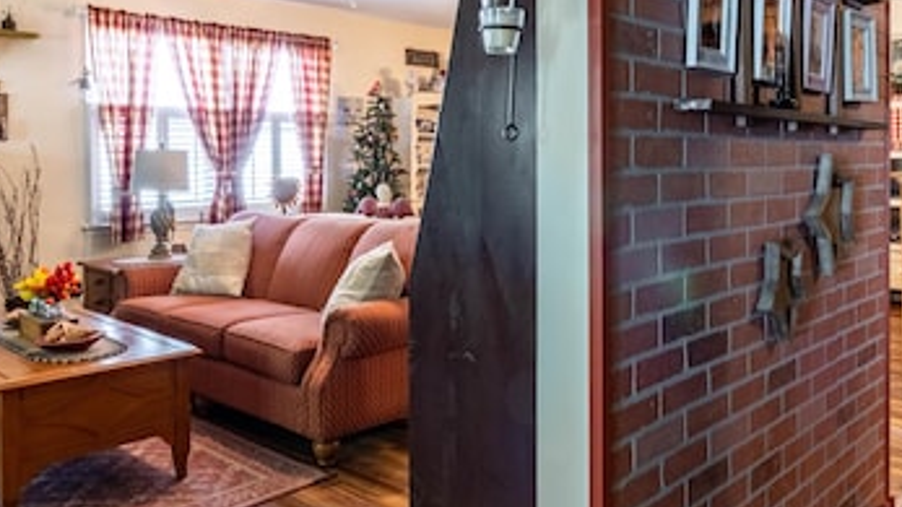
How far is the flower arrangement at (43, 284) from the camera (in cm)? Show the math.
Endpoints: (12, 289), (81, 288)
Physical span ≈ 26.7 cm
Span in the image = √((81 - 12)² + (289 - 288)²) = 69 px
Focal length ≈ 790 px
Distance = focal length × physical span / span in the image = 790 × 26.7 / 69 = 305.7 cm
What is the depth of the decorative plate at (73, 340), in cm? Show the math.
Endpoints: (39, 339), (99, 340)
Physical span ≈ 22.1 cm
Span in the image = √((99 - 39)² + (340 - 339)²) = 60 px
Distance = focal length × physical span / span in the image = 790 × 22.1 / 60 = 291.0 cm
